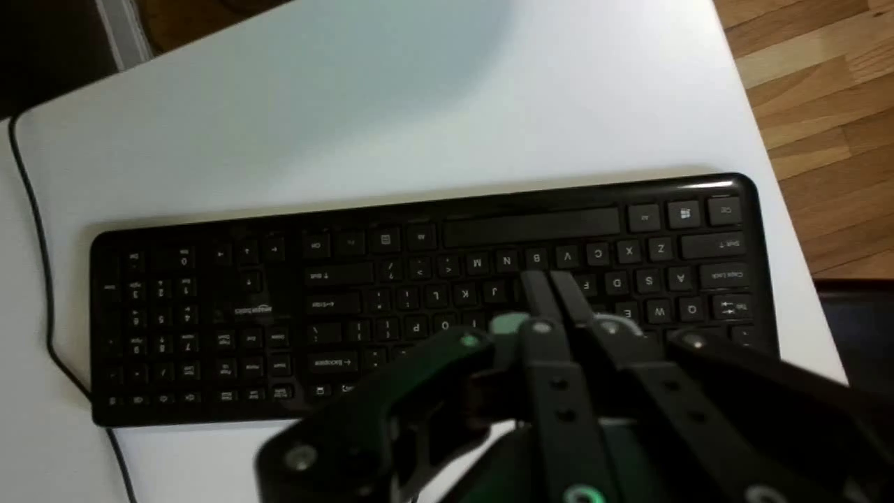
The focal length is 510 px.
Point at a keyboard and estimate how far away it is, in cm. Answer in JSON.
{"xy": [253, 309], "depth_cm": 34.9}
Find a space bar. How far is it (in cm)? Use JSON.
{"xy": [588, 222], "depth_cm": 32.2}
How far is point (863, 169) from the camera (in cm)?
100.7
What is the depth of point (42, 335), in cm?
39.1
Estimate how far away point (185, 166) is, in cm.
37.5
